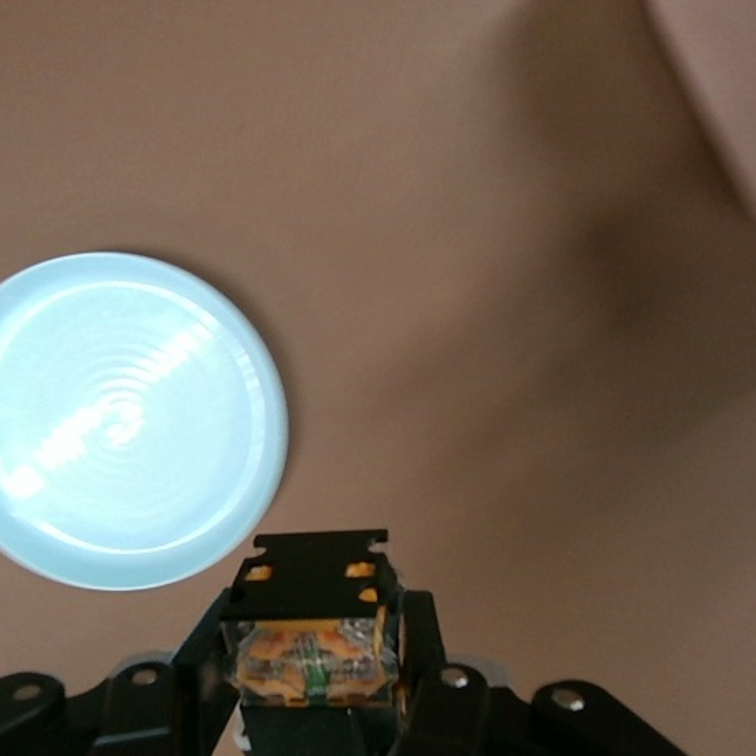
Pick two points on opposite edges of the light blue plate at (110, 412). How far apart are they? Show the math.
Real size ≈ 18.4 cm
Edges: (110, 253), (110, 589)
Apparent size = 589 - 253 = 336 px
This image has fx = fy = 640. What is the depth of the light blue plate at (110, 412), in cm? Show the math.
Depth = focal length · real size / apparent size = 640 · 18.4 / 336 = 35.0 cm
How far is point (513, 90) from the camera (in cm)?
34.3
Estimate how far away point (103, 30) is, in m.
0.326
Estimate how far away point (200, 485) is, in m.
0.360
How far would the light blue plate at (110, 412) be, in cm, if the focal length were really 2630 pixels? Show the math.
Depth = focal length · real size / apparent size = 2630 · 18.4 / 336 = 144.0 cm
